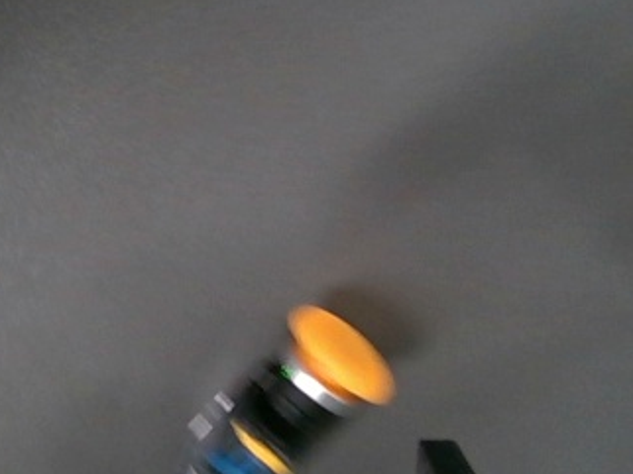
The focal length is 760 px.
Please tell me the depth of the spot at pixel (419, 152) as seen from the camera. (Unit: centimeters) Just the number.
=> 25.9
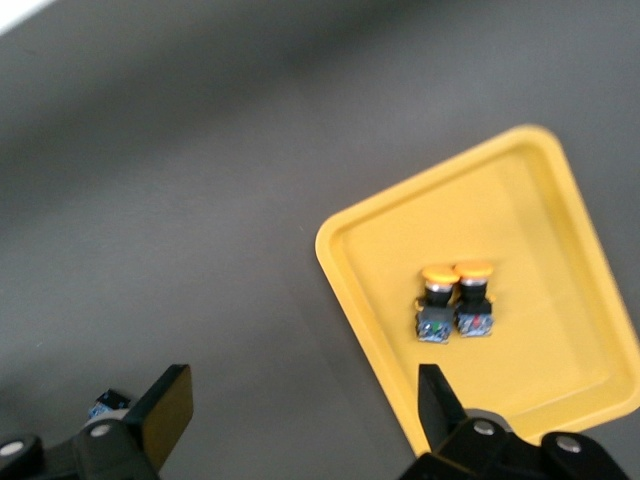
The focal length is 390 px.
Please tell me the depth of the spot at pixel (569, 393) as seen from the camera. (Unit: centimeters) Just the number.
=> 44.4
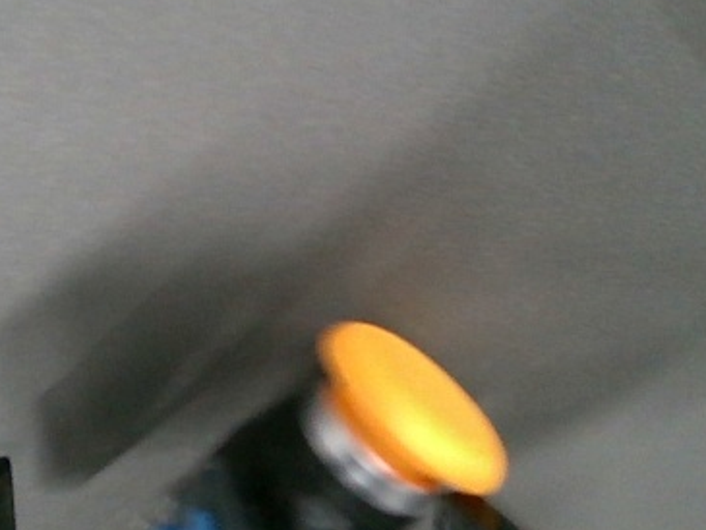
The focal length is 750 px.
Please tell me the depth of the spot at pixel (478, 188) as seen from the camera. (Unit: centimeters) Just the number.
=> 14.5
